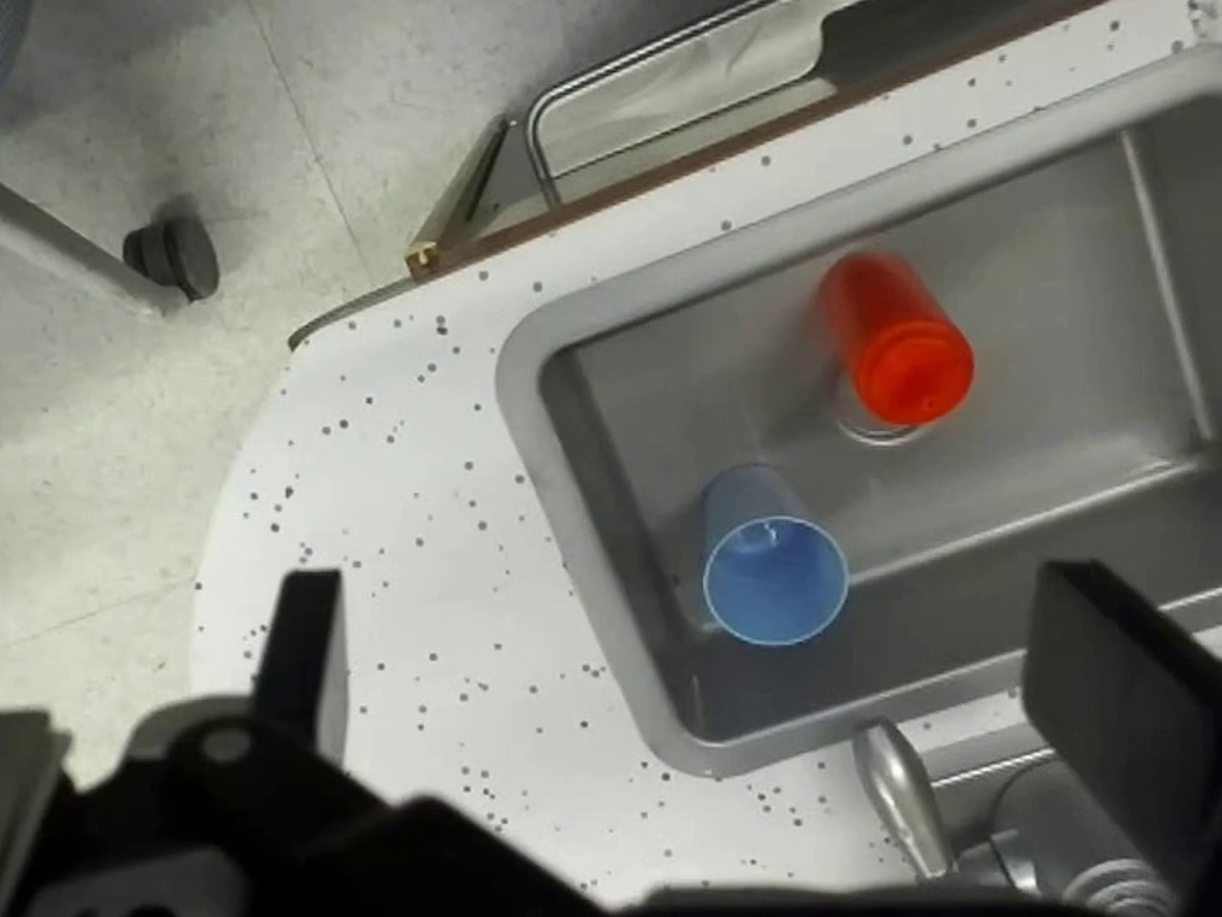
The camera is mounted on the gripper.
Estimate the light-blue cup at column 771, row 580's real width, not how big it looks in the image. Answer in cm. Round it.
5 cm

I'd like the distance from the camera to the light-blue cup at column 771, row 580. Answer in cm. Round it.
45 cm

